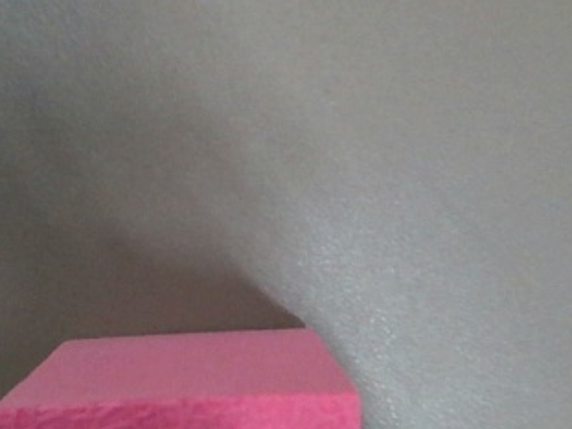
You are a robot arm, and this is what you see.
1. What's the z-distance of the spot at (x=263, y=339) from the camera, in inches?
Around 6.4 inches.
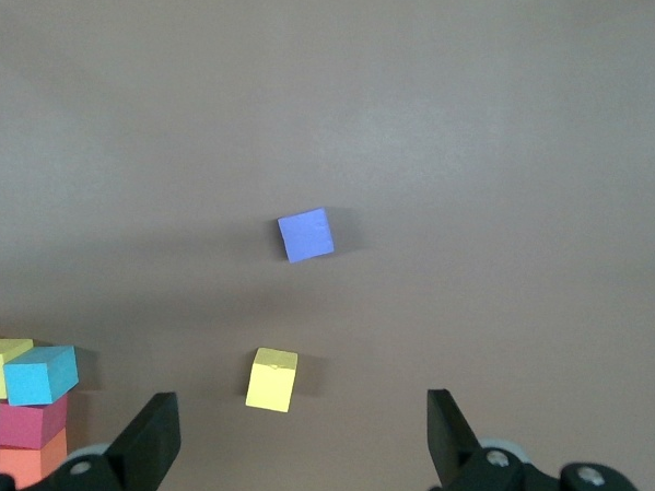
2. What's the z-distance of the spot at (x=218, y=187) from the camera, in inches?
Around 23.4 inches.
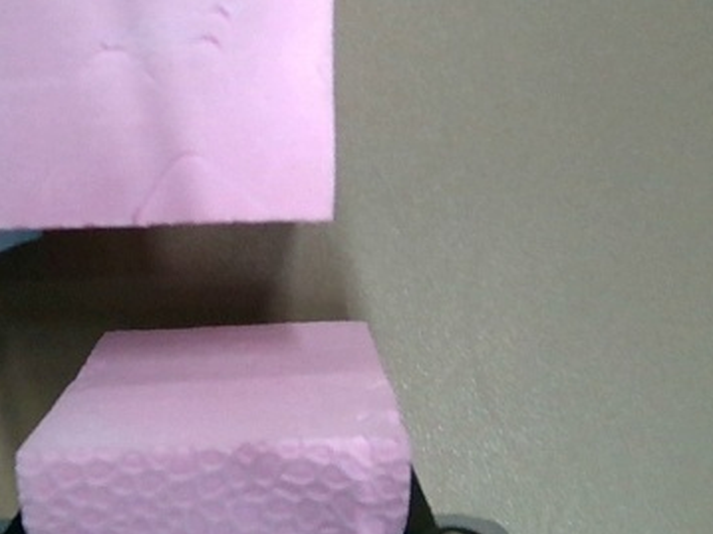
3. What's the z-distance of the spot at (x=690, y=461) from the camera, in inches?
Around 8.2 inches.
